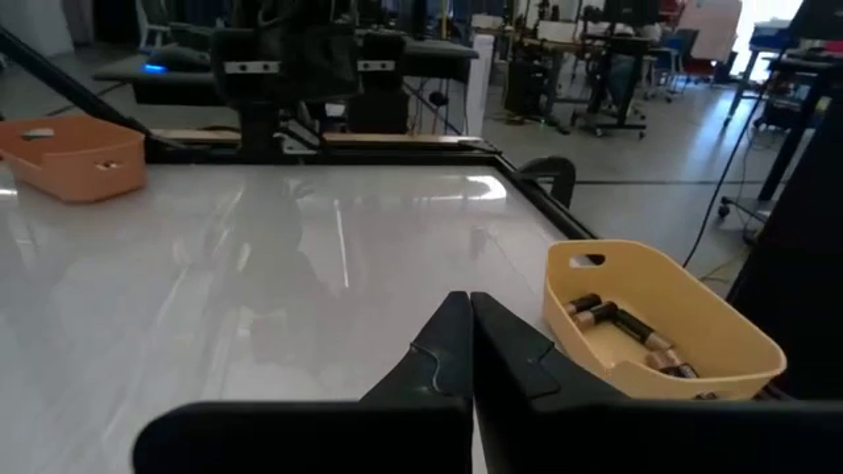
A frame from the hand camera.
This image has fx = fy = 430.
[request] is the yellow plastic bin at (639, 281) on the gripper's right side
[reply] yep
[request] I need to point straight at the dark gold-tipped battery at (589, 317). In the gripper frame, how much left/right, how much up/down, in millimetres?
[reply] The gripper should go 124 mm right and 128 mm down.
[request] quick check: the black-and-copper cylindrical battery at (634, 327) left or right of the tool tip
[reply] From what I can see, right.
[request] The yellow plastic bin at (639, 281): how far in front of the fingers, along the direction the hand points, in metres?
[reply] 0.241 m.
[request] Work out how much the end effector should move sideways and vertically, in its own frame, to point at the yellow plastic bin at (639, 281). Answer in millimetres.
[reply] To line the gripper up with the yellow plastic bin at (639, 281) in its own frame, it should move 176 mm right and 110 mm down.
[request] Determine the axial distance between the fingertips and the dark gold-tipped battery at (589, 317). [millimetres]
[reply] The dark gold-tipped battery at (589, 317): 210 mm.
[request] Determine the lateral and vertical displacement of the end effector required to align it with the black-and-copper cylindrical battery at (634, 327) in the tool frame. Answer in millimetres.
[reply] You'd move 158 mm right and 132 mm down.
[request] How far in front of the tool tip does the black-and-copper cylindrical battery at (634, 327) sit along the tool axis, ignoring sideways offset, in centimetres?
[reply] 20.2 cm ahead.
